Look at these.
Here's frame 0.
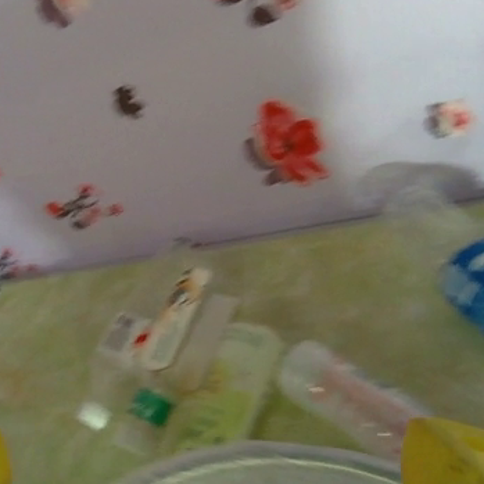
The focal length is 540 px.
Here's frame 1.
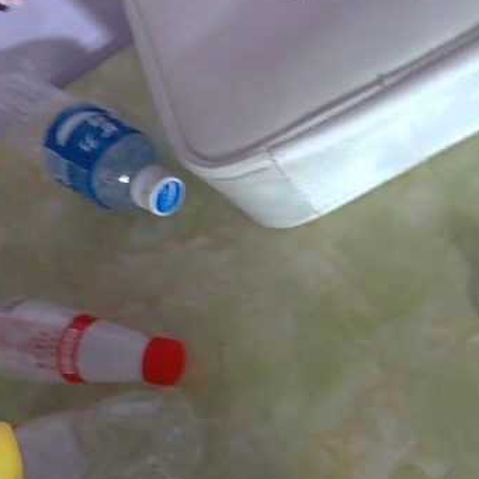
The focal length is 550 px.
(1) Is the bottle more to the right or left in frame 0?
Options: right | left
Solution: right
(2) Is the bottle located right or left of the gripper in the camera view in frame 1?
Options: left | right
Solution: left
